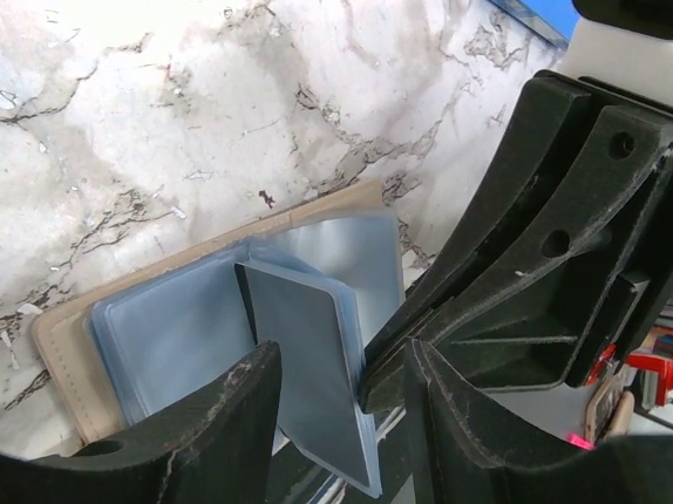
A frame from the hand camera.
the tan folding card holder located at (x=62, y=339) sideways distance from gripper: Left: 8 cm
depth of the tan folding card holder: 15 cm
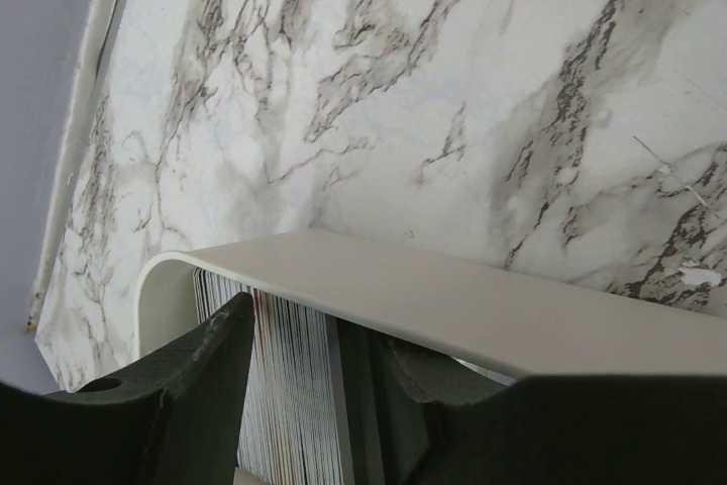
the long white tray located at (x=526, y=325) sideways distance from gripper: Right: 6 cm
depth of the long white tray: 11 cm
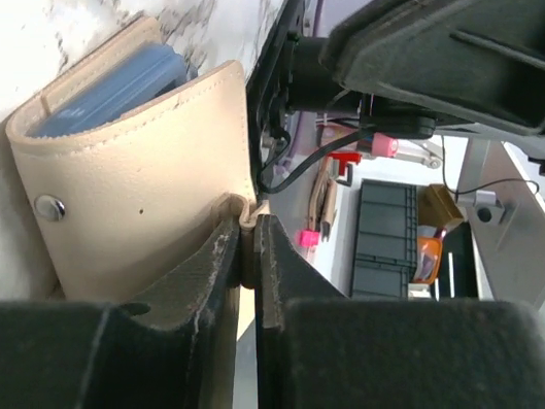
depth of the card holder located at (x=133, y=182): 11 cm
